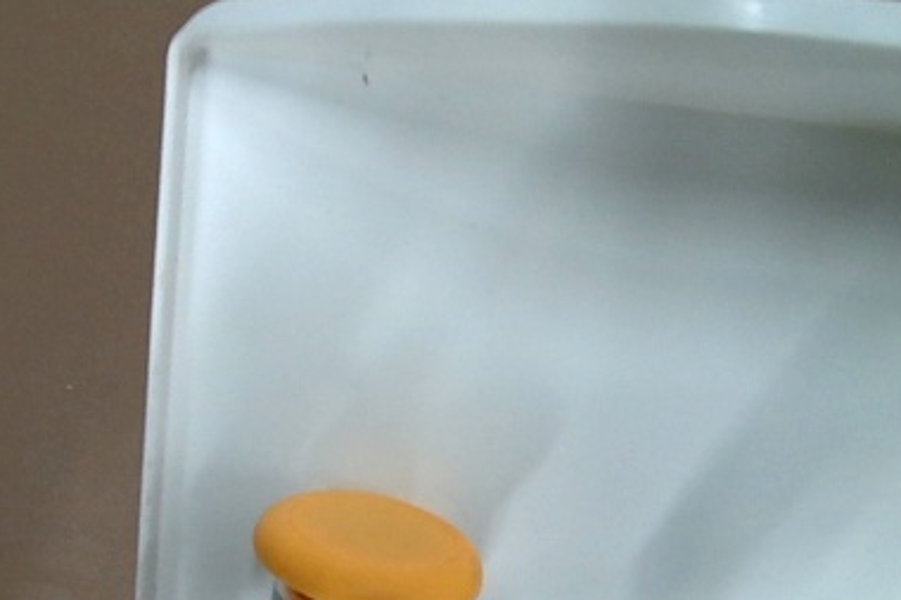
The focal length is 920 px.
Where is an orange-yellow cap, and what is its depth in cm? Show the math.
Pixel: (371, 556)
Endpoints: (258, 520), (474, 592)
Span in pixels = √((474 - 258)² + (592 - 520)²) = 228 px
Actual span ≈ 4.1 cm
Depth = focal length · actual span / span in pixels = 920 · 4.1 / 228 = 16.5 cm
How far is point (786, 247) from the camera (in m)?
0.17
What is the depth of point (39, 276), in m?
0.38
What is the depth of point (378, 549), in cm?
16.1
